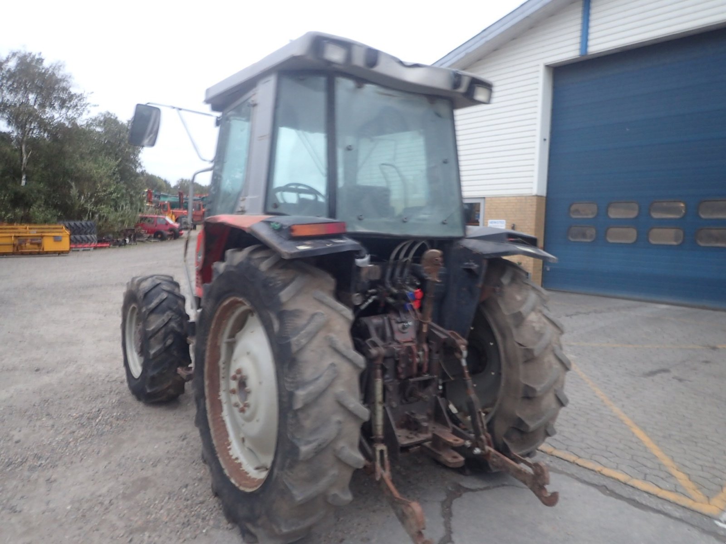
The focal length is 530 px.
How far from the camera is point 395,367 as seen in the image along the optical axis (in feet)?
9.76

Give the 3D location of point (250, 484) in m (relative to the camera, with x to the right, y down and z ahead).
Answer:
(-0.60, 1.14, 2.82)

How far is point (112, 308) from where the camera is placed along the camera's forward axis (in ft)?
32.9

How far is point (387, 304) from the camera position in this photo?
3268 mm

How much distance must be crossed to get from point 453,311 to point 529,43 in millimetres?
10591

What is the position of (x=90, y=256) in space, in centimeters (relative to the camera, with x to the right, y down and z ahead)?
(-1144, -66, 2209)

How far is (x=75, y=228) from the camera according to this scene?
27000mm

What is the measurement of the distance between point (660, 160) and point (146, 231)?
29.3 meters

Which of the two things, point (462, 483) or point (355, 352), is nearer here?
point (355, 352)

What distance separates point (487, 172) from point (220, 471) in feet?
36.4

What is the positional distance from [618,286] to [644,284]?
0.52 meters

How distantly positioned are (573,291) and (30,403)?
424 inches

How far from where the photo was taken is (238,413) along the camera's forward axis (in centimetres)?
302

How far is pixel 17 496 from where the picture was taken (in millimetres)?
3236

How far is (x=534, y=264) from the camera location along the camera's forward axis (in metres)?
12.3

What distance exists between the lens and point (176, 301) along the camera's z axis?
178 inches

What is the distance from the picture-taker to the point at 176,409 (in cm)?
464

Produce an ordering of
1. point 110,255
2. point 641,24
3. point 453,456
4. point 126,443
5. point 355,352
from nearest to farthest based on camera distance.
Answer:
point 355,352
point 453,456
point 126,443
point 641,24
point 110,255

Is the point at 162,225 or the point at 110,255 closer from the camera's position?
the point at 110,255

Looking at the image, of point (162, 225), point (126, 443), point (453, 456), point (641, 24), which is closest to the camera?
point (453, 456)

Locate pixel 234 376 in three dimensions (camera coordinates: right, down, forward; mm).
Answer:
(-735, 595, 3012)

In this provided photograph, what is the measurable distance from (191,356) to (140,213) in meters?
32.4

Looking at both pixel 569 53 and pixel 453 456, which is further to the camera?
pixel 569 53
